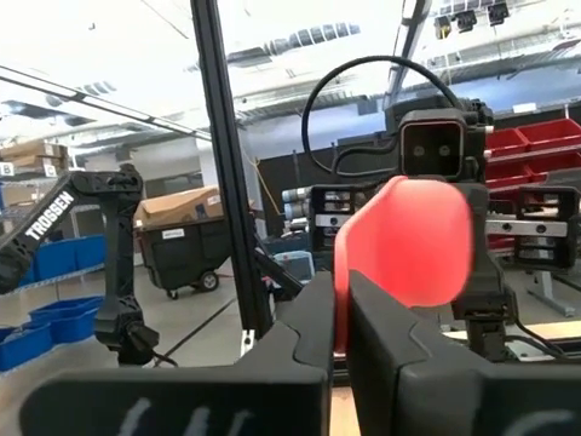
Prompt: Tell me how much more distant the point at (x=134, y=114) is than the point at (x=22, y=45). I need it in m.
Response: Looks like 1.26 metres.

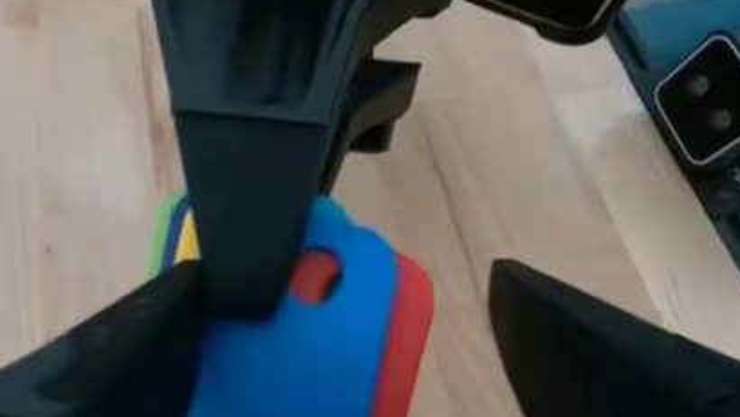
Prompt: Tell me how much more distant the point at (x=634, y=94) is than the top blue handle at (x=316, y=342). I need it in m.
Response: Looks like 0.21 metres.

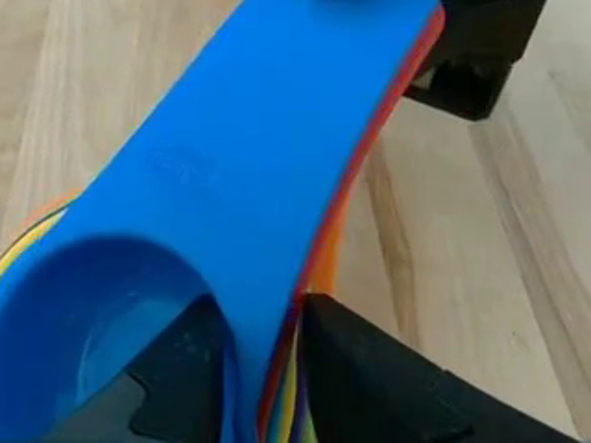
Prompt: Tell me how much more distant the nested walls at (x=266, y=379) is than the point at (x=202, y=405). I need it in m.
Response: Looks like 0.02 metres.

